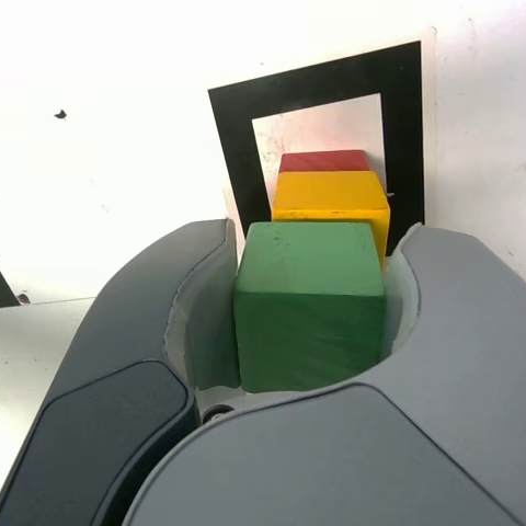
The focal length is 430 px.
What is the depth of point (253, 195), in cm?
23.3
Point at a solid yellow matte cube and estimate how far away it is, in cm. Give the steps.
Position in the image: (309, 196)
Opposite edges: (274, 200), (389, 220)
Size in pixels = √((389 − 274)² + (220 − 200)²) = 117 px
Physical size ≈ 4.1 cm
Distance = focal length × physical size ÷ size in pixels = 430 × 4.1 ÷ 117 = 15.1 cm
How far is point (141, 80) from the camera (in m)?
0.210
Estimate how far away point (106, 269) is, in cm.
27.3
